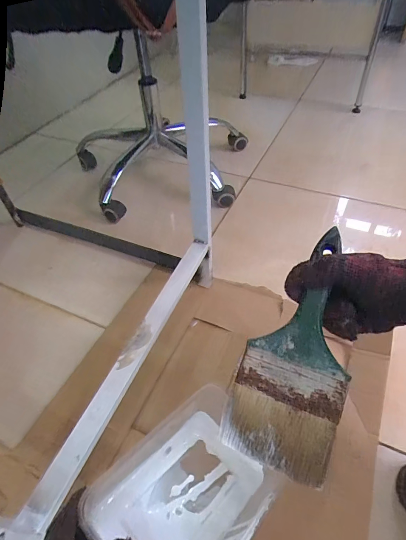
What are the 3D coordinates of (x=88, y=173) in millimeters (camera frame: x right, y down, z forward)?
(-375, -316, 1070)

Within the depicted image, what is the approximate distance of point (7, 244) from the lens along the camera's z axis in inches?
32.52

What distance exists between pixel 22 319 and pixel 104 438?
313 millimetres

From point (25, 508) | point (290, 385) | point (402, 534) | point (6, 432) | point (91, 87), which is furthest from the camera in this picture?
point (91, 87)

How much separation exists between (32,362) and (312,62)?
1412mm

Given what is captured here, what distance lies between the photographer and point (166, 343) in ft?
2.02

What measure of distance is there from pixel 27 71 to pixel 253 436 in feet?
3.96

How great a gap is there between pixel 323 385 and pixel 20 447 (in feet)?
1.57

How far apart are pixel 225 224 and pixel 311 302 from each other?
509mm

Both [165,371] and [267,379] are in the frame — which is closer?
[267,379]

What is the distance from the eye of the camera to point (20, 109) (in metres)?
1.12

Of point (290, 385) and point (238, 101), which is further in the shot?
point (238, 101)

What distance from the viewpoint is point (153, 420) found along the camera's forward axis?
52.8 cm

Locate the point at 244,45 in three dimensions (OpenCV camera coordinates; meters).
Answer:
(0.154, -0.835, 1.216)

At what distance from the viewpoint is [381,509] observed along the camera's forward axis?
0.45m

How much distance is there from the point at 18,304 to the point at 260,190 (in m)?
0.66

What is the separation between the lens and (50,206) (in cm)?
83.3

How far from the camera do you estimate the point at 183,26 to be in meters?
0.36

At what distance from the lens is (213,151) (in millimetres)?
1050

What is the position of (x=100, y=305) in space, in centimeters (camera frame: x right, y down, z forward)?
(-22.1, 7.7, 70.8)

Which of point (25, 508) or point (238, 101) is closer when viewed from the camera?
point (25, 508)

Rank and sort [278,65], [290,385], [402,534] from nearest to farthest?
[290,385] → [402,534] → [278,65]

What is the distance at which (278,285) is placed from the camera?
2.210 feet
